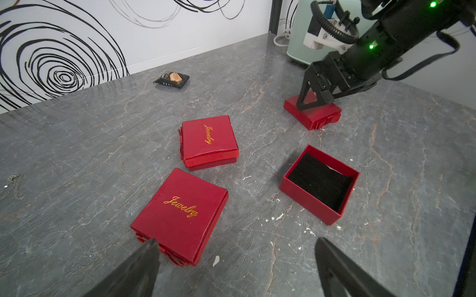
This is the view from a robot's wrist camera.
Input: Should the hand be moved left or right to match up with the red jewelry box @ (177,219)?
Output: Left, as far as I can tell.
Input: Measured only along the gripper's pointing direction, how far away from the fingertips is the red jewelry box @ (177,219)?
Output: Around 7.7 centimetres to go.
